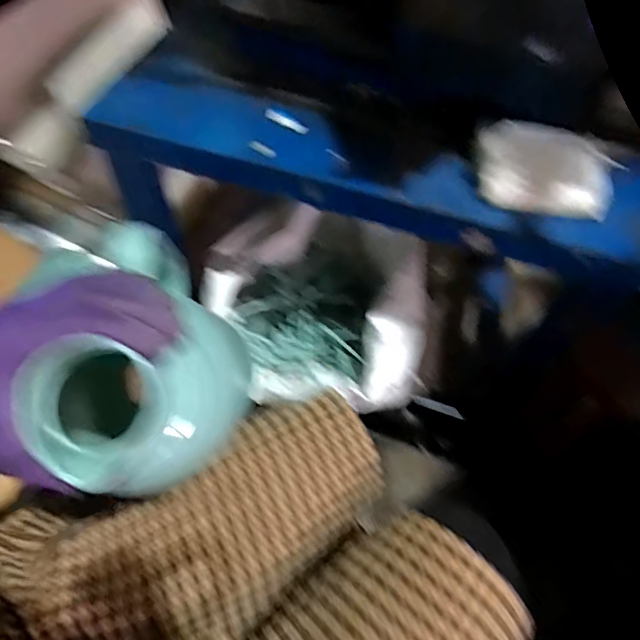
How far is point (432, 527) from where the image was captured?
0.36m

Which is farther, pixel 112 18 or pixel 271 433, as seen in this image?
pixel 112 18

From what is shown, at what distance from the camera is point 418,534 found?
14.36 inches

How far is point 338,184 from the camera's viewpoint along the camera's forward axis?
1.681 ft

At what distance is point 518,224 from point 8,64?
853mm

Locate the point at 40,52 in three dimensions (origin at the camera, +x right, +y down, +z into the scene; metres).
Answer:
(-0.487, -0.465, 0.857)

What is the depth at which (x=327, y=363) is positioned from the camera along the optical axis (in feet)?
2.59

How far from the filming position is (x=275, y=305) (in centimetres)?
79.0

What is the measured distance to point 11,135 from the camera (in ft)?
2.84

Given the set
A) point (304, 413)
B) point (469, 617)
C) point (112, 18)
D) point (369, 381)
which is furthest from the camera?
point (112, 18)

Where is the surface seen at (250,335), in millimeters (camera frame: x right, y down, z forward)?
(-106, 24, 756)

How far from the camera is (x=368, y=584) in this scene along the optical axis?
13.83 inches

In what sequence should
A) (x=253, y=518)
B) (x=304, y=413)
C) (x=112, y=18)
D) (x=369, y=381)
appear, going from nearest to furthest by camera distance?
(x=253, y=518) < (x=304, y=413) < (x=369, y=381) < (x=112, y=18)

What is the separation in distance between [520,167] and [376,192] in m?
0.14

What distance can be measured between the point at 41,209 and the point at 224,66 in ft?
2.06

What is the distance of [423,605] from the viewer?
33.9 cm

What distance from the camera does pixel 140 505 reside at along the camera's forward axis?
39.2cm

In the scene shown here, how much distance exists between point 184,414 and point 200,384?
0.069 feet

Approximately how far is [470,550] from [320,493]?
0.12m

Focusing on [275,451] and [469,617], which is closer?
[469,617]

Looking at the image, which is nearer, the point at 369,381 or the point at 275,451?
the point at 275,451

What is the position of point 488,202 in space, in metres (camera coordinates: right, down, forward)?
(0.172, -0.120, 0.501)

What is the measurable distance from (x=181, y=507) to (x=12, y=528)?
0.17m
